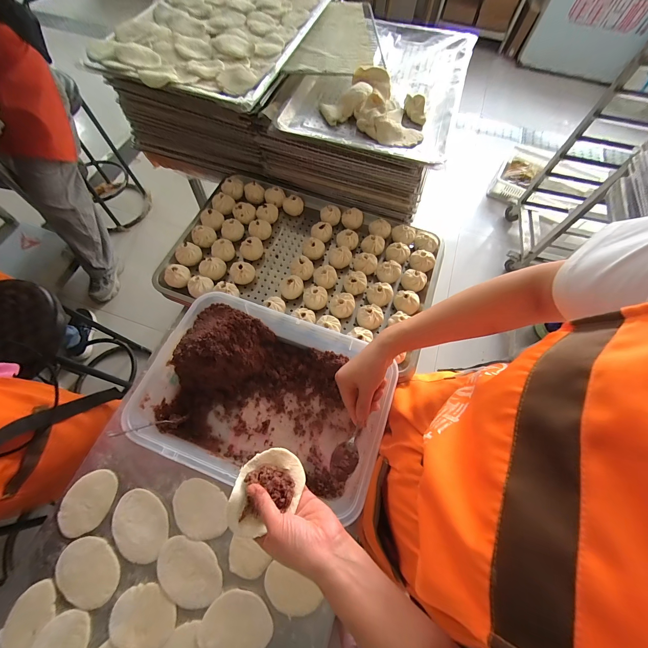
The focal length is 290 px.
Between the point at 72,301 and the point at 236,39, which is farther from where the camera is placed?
the point at 72,301

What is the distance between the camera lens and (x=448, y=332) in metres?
0.392

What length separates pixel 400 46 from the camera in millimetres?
763

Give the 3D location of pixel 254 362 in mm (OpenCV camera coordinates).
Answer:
(-132, 74, 554)

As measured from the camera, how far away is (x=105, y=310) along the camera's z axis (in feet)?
4.321

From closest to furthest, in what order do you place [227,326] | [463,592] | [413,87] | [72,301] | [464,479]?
[463,592] → [464,479] → [227,326] → [413,87] → [72,301]

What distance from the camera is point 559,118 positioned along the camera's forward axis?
2.033 metres

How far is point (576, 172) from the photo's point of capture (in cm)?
145.6

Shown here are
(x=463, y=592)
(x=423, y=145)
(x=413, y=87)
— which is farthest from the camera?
(x=413, y=87)

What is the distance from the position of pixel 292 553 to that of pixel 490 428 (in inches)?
8.85

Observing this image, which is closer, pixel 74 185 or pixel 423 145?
pixel 423 145

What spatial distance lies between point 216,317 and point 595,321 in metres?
0.505

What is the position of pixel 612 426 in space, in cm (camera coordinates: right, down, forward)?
(15.7, 5.6, 15.8)

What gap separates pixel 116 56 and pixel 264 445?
0.810m

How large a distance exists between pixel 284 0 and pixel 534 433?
1.036m

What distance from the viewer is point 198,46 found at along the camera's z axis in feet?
2.049

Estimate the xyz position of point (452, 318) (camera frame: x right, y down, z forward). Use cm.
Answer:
(16.9, -0.8, 38.2)

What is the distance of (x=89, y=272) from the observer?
4.158 ft

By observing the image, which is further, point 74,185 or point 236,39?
point 74,185

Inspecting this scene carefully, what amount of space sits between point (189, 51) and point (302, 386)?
742 millimetres

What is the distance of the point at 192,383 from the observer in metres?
0.539

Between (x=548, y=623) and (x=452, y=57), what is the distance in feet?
3.479

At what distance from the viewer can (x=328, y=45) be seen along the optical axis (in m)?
0.677
